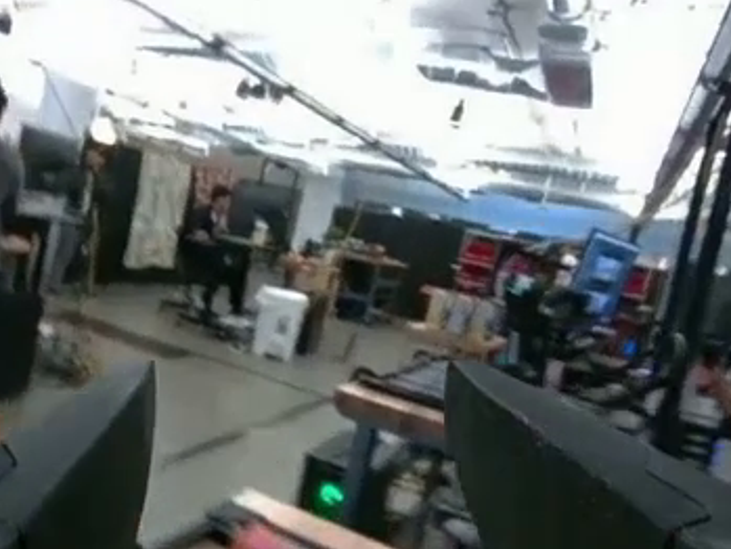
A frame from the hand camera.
the spot at (482, 181) depth (from camera) ... 20.8 ft
the spot at (639, 63) distance to camera ... 17.9 ft
range the spot at (271, 177) to the spot at (174, 122) ... 3.3 ft
the spot at (321, 208) range from camera ... 20.7 ft
sensor-to-spot at (174, 122) distance ... 18.9 ft
